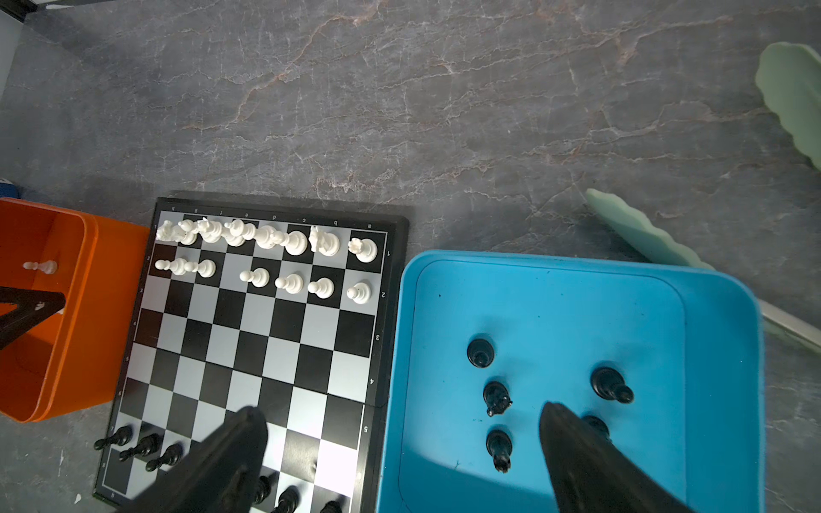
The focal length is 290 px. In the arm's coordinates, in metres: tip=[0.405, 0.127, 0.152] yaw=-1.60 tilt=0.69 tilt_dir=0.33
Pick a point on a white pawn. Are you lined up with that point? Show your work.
White pawn: at (292, 282)
Spot straight below the gripper: (446, 354)
Offset right in the image ~ -0.124 m
Offset up in the image ~ 0.053 m
Image right, in the arm's axes = (cos(yaw), sin(yaw)) = (cos(-1.60), sin(-1.60)) = (-0.029, -1.000)
Image up, in the arm's axes = (-sin(yaw), cos(yaw)) = (1.000, -0.029)
Move = offset right * image right + offset up * image up = -0.124 * (-0.029, -1.000) + 0.053 * (1.000, -0.029) = (0.057, 0.122) m
Target = tip + move = (0.405, 0.127) + (0.057, 0.122) = (0.462, 0.249) m
Length of the move = sqrt(0.057**2 + 0.122**2) = 0.135 m
Lined up (within 0.02 m)? 0.135 >= 0.02, so no
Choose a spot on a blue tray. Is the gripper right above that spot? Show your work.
Blue tray: at (565, 316)
Spot straight below the gripper: (446, 354)
Offset right in the image ~ 0.085 m
Offset up in the image ~ 0.028 m
Image right, in the arm's axes = (cos(yaw), sin(yaw)) = (cos(-1.60), sin(-1.60)) = (-0.029, -1.000)
Image up, in the arm's axes = (-sin(yaw), cos(yaw)) = (1.000, -0.029)
Move = offset right * image right + offset up * image up = 0.085 * (-0.029, -1.000) + 0.028 * (1.000, -0.029) = (0.026, -0.086) m
Target = tip + move = (0.405, 0.127) + (0.026, -0.086) = (0.431, 0.041) m
Length of the move = sqrt(0.026**2 + (-0.086)**2) = 0.090 m
Lined up (within 0.02 m)? 0.090 >= 0.02, so no
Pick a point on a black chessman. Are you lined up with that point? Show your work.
Black chessman: at (121, 437)
Spot straight below the gripper: (446, 354)
Offset right in the image ~ -0.303 m
Offset up in the image ~ -0.079 m
Image right, in the arm's axes = (cos(yaw), sin(yaw)) = (cos(-1.60), sin(-1.60)) = (-0.029, -1.000)
Image up, in the arm's axes = (-sin(yaw), cos(yaw)) = (1.000, -0.029)
Move = offset right * image right + offset up * image up = -0.303 * (-0.029, -1.000) + (-0.079) * (1.000, -0.029) = (-0.070, 0.305) m
Target = tip + move = (0.405, 0.127) + (-0.070, 0.305) = (0.335, 0.432) m
Length of the move = sqrt((-0.070)**2 + 0.305**2) = 0.313 m
Lined up (within 0.02 m)? 0.313 >= 0.02, so no
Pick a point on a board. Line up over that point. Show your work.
Board: at (232, 344)
Spot straight below the gripper: (446, 354)
Offset right in the image ~ -0.190 m
Offset up in the image ~ 0.002 m
Image right, in the arm's axes = (cos(yaw), sin(yaw)) = (cos(-1.60), sin(-1.60)) = (-0.029, -1.000)
Image up, in the arm's axes = (-sin(yaw), cos(yaw)) = (1.000, -0.029)
Move = offset right * image right + offset up * image up = -0.190 * (-0.029, -1.000) + 0.002 * (1.000, -0.029) = (0.008, 0.190) m
Target = tip + move = (0.405, 0.127) + (0.008, 0.190) = (0.413, 0.317) m
Length of the move = sqrt(0.008**2 + 0.190**2) = 0.190 m
Lined up before the move (within 0.02 m)? 0.190 >= 0.02, so no
